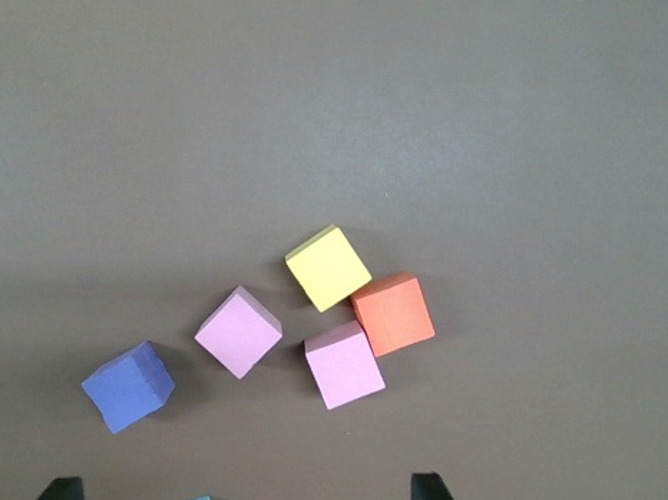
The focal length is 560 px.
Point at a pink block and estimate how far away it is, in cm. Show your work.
Location: (341, 360)
Endpoints: (330, 331), (356, 398)
Span in pixels = sqrt((356 - 330)^2 + (398 - 331)^2) = 72 px
Physical span ≈ 6.9 cm
Depth = focal length * physical span / span in pixels = 560 * 6.9 / 72 = 53.7 cm
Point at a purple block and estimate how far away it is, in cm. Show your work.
Location: (131, 386)
Endpoints: (97, 406), (164, 367)
Span in pixels = sqrt((164 - 97)^2 + (406 - 367)^2) = 78 px
Physical span ≈ 7.5 cm
Depth = focal length * physical span / span in pixels = 560 * 7.5 / 78 = 53.8 cm
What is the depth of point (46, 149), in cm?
55.8
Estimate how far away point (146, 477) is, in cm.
60.6
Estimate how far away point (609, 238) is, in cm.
56.9
